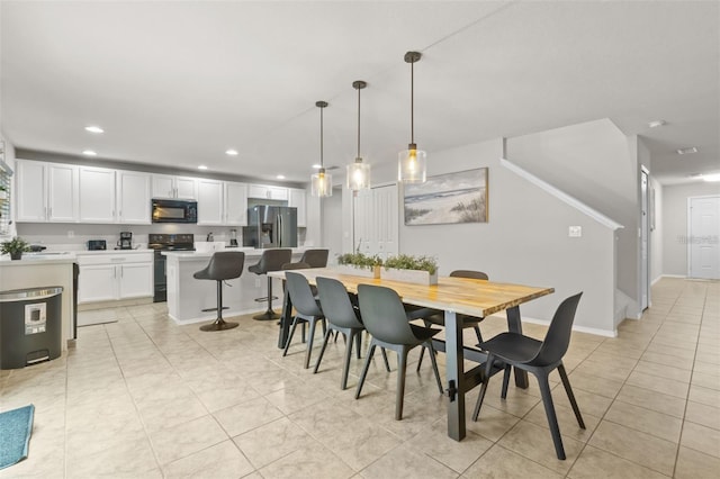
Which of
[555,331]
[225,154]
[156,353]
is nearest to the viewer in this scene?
[555,331]

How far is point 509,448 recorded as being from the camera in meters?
1.81

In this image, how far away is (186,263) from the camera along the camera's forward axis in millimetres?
4402

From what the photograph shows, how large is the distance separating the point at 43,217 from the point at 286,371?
4.92m

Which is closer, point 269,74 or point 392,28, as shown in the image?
point 392,28

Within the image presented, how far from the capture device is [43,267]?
3270 millimetres

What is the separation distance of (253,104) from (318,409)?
2.82 metres

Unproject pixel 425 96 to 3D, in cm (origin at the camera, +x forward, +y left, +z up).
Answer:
(320, -62, 135)

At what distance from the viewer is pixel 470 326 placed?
102 inches

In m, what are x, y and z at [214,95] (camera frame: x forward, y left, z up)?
(3.14, 1.34, 1.33)

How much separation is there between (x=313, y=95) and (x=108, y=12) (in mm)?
1561

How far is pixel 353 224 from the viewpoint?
6812 mm

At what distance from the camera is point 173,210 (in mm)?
6203

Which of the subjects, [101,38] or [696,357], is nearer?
[101,38]

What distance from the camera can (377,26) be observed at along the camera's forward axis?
212 centimetres

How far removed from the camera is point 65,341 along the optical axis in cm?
338

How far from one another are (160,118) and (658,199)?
10.4 meters

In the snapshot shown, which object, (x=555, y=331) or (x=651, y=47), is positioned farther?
(x=651, y=47)

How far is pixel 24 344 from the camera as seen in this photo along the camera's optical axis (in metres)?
2.91

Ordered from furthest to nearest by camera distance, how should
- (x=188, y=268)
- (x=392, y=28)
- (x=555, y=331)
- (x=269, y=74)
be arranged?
(x=188, y=268)
(x=269, y=74)
(x=392, y=28)
(x=555, y=331)

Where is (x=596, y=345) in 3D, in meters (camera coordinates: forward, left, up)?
(3.48, -2.41, -1.08)

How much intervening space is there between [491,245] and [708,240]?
7.25m

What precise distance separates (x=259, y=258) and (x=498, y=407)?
371 cm
